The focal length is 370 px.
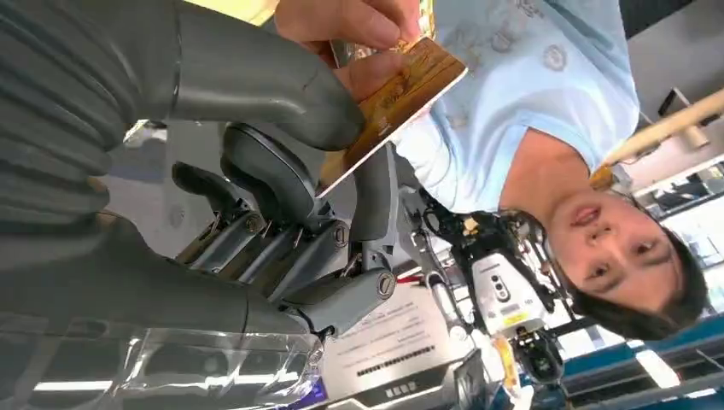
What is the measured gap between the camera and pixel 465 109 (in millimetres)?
640

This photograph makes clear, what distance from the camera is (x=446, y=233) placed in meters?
1.935

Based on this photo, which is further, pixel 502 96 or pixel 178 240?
pixel 178 240

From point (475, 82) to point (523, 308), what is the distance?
4.436ft

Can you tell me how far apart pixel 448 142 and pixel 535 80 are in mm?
169

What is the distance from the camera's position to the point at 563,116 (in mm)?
609

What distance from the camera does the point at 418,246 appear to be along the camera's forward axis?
2.013 meters

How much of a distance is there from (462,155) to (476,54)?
0.173m

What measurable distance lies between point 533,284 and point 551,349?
0.944 feet

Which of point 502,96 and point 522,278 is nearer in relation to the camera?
point 502,96

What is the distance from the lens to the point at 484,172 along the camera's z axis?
2.145ft

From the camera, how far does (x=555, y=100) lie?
0.608 m

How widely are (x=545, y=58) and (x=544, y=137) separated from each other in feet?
0.416

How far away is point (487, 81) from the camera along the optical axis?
0.619 metres

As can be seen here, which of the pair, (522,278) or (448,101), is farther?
(522,278)

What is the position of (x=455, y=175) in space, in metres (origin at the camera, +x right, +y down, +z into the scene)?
(0.171, -0.058, 0.675)

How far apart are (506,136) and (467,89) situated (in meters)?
0.105

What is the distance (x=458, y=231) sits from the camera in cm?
192.2

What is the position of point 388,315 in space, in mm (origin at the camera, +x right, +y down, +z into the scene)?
(451, 1790, 6119)

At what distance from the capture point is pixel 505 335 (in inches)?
66.04

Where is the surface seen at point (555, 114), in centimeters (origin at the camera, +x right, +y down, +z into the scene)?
(32.1, -15.3, 60.9)
